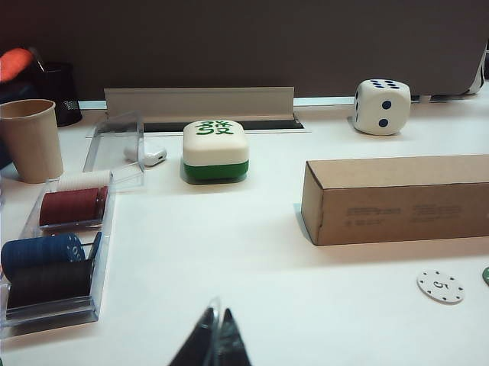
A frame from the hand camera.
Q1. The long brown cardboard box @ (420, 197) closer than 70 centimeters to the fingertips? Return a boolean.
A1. true

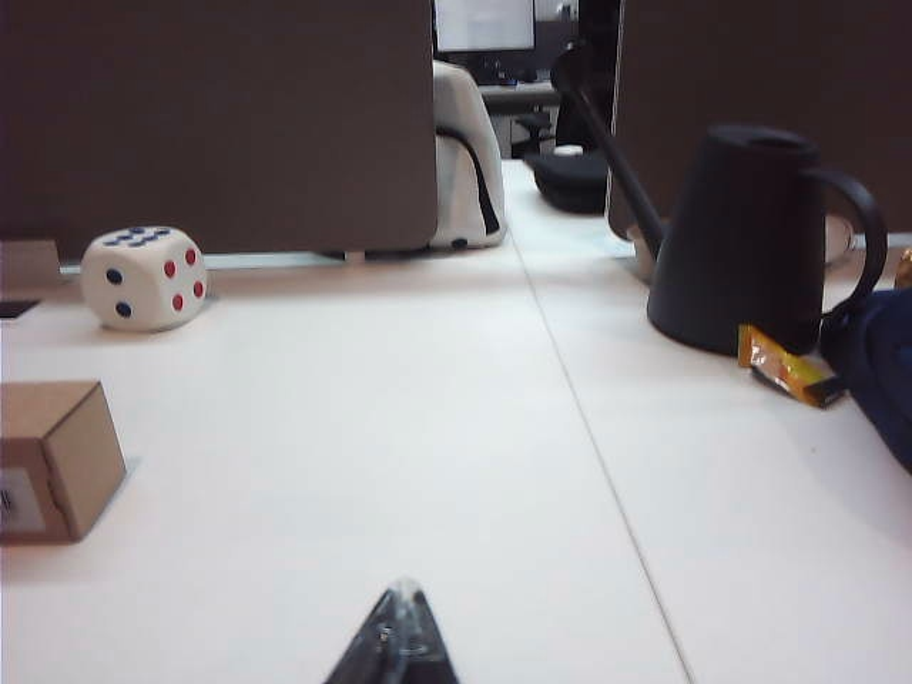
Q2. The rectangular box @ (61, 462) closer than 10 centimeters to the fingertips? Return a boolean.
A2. false

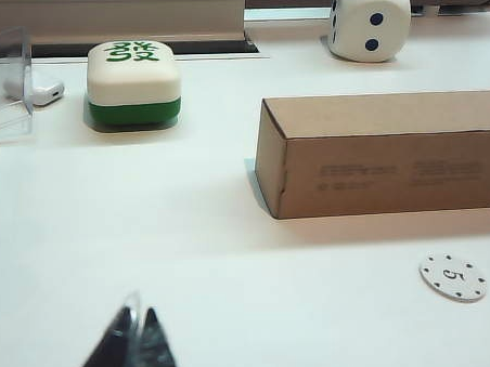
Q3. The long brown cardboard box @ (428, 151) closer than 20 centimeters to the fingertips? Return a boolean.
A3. false

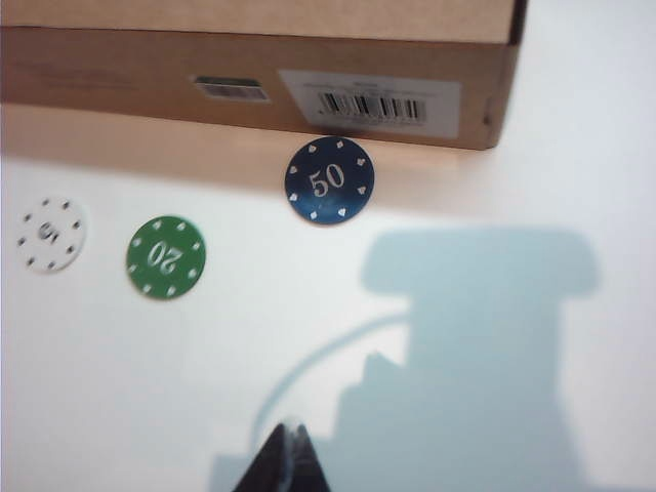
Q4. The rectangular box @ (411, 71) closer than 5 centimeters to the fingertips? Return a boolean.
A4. false

